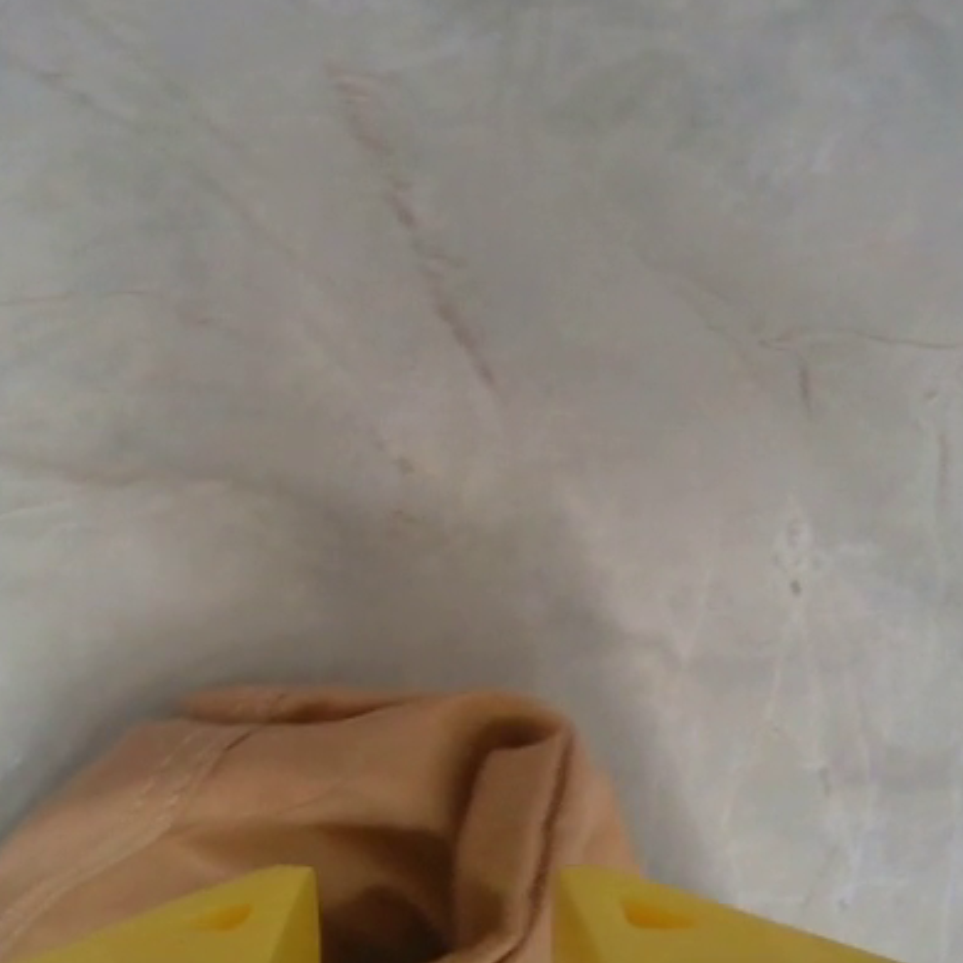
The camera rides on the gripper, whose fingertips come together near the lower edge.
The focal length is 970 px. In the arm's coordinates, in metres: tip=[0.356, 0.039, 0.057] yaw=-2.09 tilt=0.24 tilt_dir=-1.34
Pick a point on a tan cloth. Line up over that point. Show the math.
Tan cloth: pixel (433, 808)
Spot straight below the gripper: (395, 780)
Error right in the picture: about 0.004 m
Error up in the picture: about -0.005 m
Picture right, in the arm's axes = (cos(yaw), sin(yaw)) = (cos(-2.09), sin(-2.09)) = (-0.496, -0.868)
Picture up, in the arm's axes = (-sin(yaw), cos(yaw)) = (0.868, -0.496)
Move = error right * picture right + error up * picture up = 0.004 * (-0.496, -0.868) + (-0.005) * (0.868, -0.496) = (-0.006, -0.001) m
Target = tip + move = (0.356, 0.039) + (-0.006, -0.001) = (0.350, 0.038) m
Length of the move = sqrt((-0.006)^2 + (-0.001)^2) = 0.006 m
Already lined up (within 0.02 m)? 0.006 < 0.02, so yes
